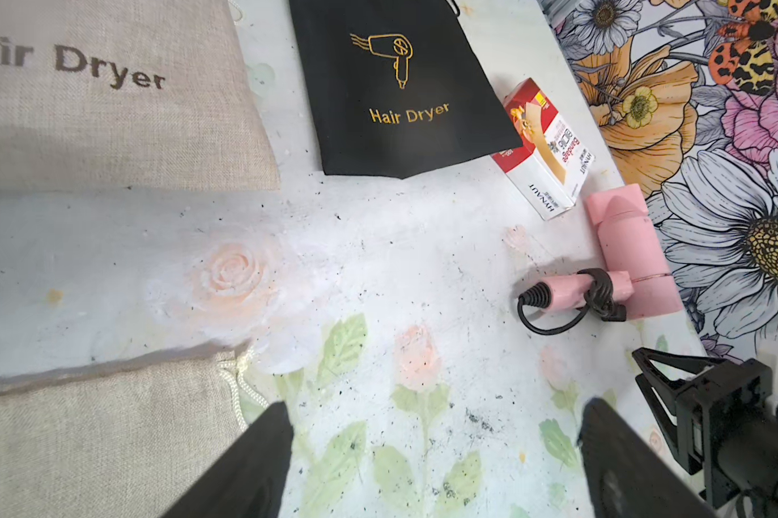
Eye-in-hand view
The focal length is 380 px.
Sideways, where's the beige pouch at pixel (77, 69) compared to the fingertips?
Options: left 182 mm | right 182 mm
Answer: left 182 mm
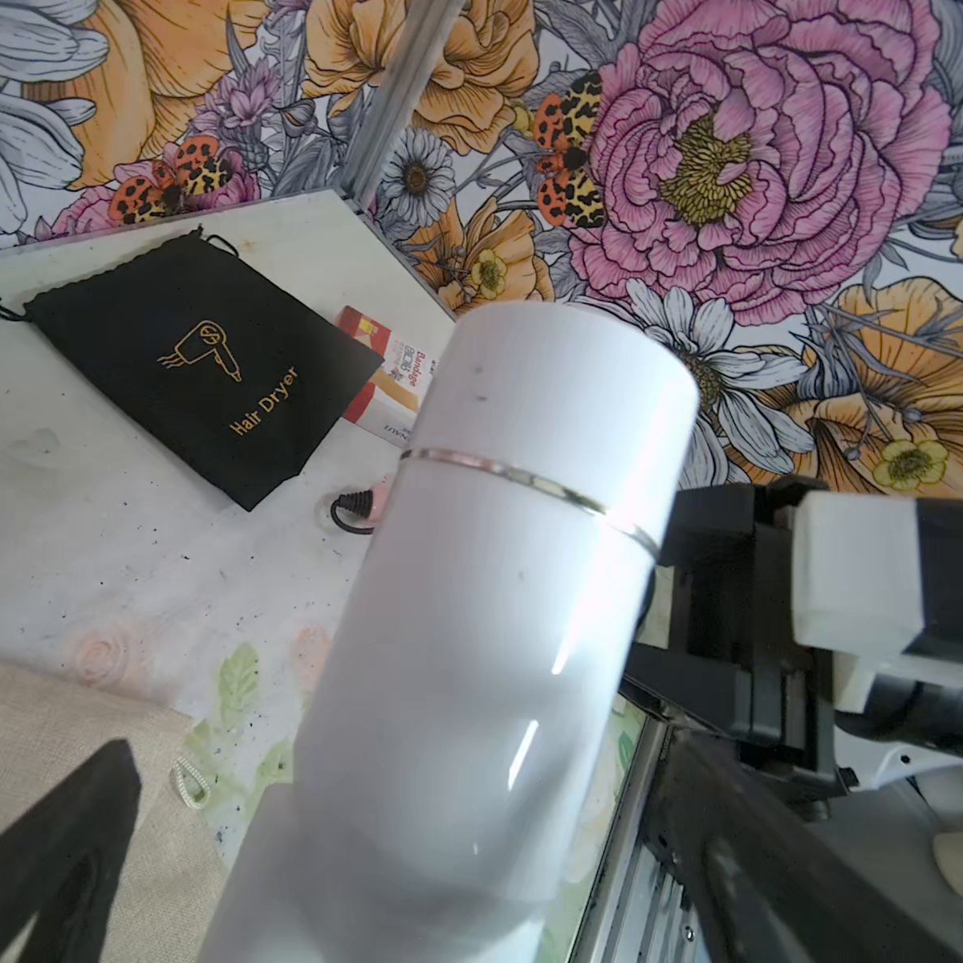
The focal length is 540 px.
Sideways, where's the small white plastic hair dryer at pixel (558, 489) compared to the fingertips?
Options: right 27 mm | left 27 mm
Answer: right 27 mm
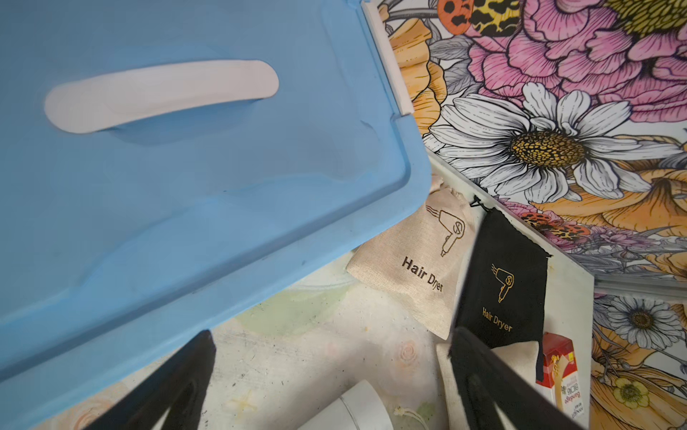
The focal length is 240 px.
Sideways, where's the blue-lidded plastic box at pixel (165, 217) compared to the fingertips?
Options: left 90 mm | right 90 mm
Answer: left 90 mm
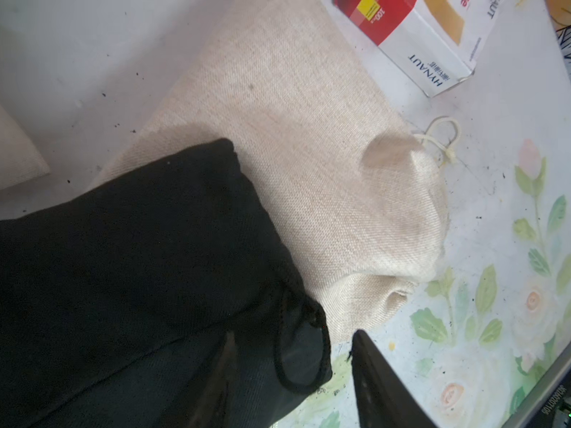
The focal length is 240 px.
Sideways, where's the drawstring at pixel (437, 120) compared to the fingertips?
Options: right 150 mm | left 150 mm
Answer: right 150 mm
